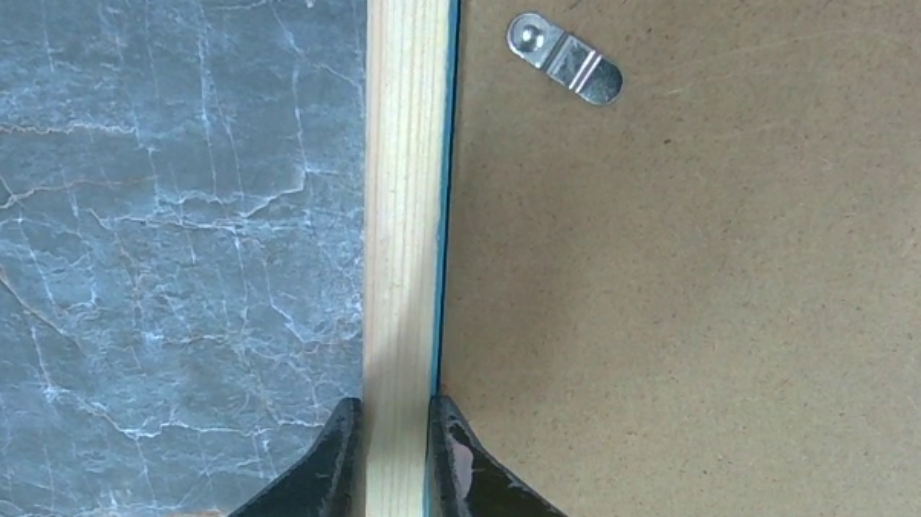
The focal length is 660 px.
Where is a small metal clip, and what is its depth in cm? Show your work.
Position in the image: (543, 45)
Edge pixels: (511, 24), (619, 92)
Size in pixels = √((619 − 511)² + (92 − 24)²) = 128 px
Real size ≈ 2.5 cm
Depth = focal length × real size / size in pixels = 660 × 2.5 / 128 = 12.9 cm
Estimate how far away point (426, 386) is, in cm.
15.1
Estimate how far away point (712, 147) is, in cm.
12.9
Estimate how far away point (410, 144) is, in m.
0.133
